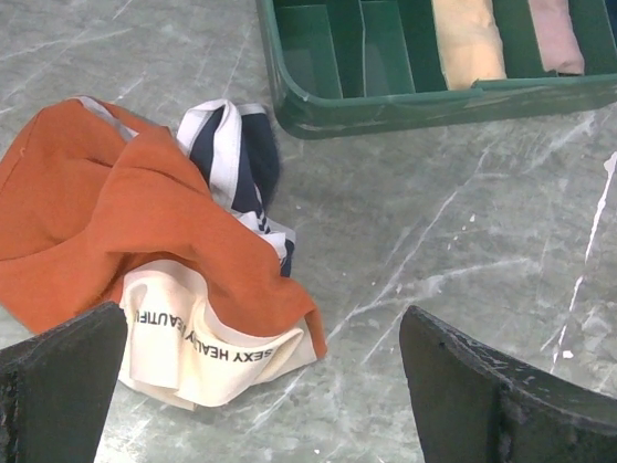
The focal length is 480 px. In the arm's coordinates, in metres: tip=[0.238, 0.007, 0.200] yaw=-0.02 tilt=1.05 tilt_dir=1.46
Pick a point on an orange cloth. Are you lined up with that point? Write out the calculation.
Orange cloth: pixel (96, 207)
Going straight down, the gripper lands at: (233, 319)
Offset right in the image ≈ -0.082 m
Offset up in the image ≈ 0.066 m
Image right, in the arm's axes = (cos(yaw), sin(yaw)) = (cos(-0.02), sin(-0.02)) = (1.000, -0.020)
Image up, in the arm's axes = (-sin(yaw), cos(yaw)) = (0.020, 1.000)
Move = offset right * image right + offset up * image up = -0.082 * (1.000, -0.020) + 0.066 * (0.020, 1.000) = (-0.081, 0.068) m
Goal = tip + move = (0.238, 0.007) + (-0.081, 0.068) = (0.157, 0.075) m
Distance to move = sqrt((-0.081)^2 + 0.068^2) = 0.106 m
Lined up (within 0.02 m)? 0.106 >= 0.02, so no
